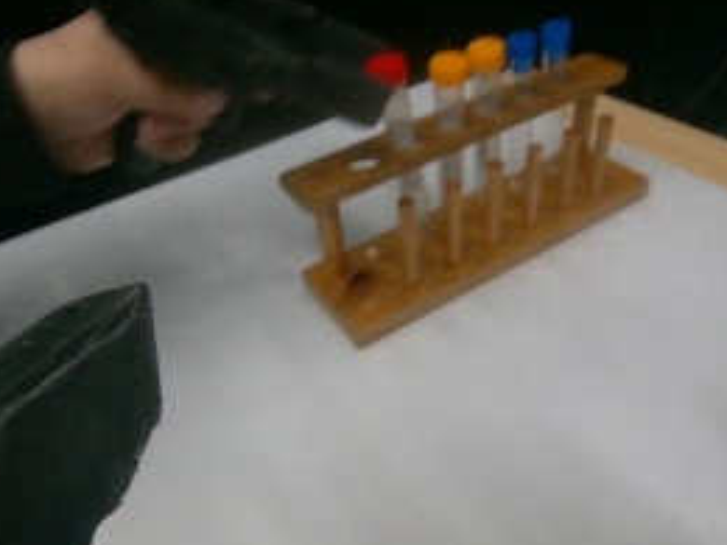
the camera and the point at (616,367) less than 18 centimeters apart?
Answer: nope
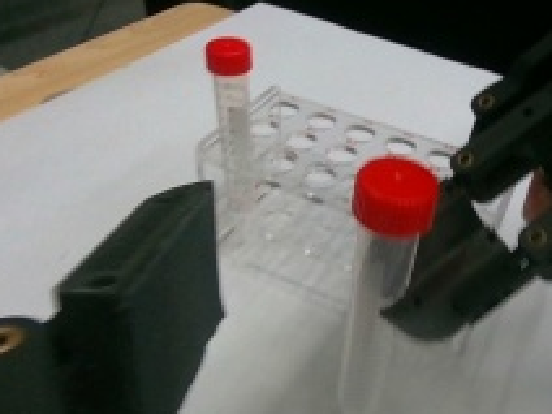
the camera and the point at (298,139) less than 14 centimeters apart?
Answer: nope
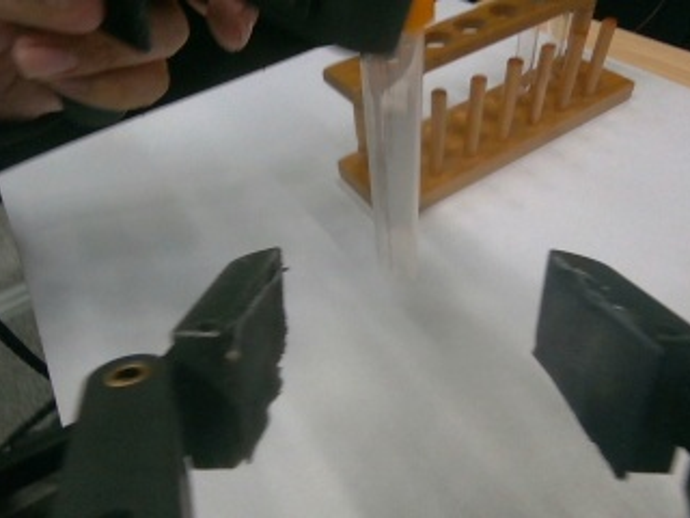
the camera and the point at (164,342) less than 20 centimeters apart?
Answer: nope
